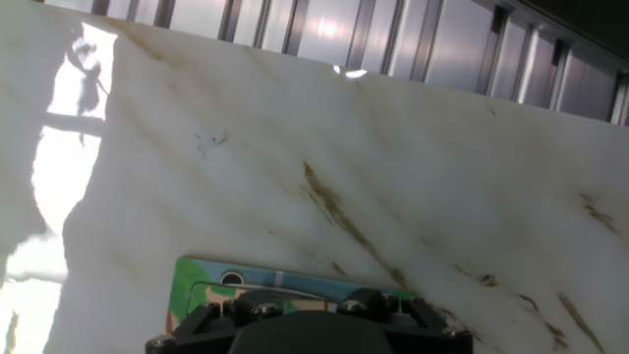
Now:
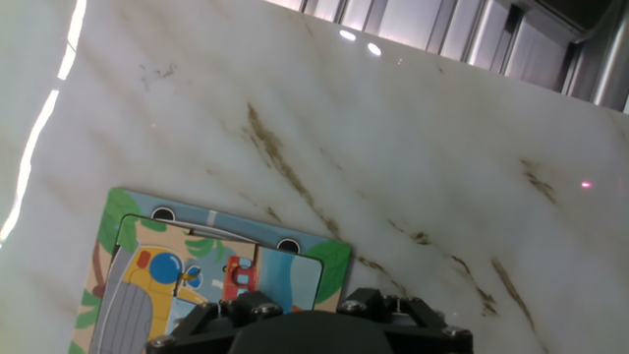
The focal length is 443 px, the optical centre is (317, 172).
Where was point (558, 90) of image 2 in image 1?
[608, 120]
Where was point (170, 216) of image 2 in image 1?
[238, 280]
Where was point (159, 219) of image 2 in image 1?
[228, 284]
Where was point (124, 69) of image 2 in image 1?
[179, 139]
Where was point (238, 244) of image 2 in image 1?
[307, 302]
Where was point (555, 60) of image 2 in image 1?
[605, 91]
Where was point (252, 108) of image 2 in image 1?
[307, 166]
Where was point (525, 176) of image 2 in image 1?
[584, 209]
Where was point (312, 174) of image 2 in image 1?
[372, 226]
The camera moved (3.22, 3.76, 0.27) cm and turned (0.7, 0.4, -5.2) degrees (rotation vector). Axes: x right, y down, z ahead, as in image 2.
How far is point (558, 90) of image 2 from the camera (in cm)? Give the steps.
In image 1: (608, 120)
Lens distortion: small
Without the rotation = (608, 120) rotated by (-0.7, -0.4, 5.2) degrees = (607, 152)
Shift in y = 152 - 90 = 62 px
Pixels from centre = 152 - 172 = -20 px
Depth = (focal length × move down - pixels from centre × move ahead) / shift = (443 × 3.76 - (-20) × 0.27) / 62 = (1665.68 - (-5.4)) / 62 = 1671.08 / 62 = 27.0 cm
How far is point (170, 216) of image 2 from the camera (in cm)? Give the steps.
In image 1: (238, 280)
Lens distortion: small
Without the rotation = (238, 280) rotated by (-0.7, -0.4, 5.2) degrees = (225, 278)
Shift in y = 278 - 216 = 62 px
Pixels from centre = 278 - 172 = 106 px
Depth = (focal length × move down - pixels from centre × move ahead) / shift = (443 × 3.76 - 106 × 0.27) / 62 = (1665.68 - 28.62) / 62 = 1637.06 / 62 = 26.4 cm
